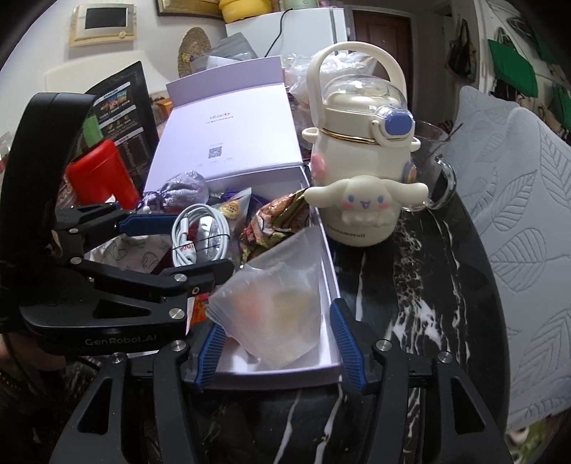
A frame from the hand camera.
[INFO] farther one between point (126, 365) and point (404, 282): Point (404, 282).
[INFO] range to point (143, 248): 6.7 inches.
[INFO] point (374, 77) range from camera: 5.3 inches.
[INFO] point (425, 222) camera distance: 9.5 inches.
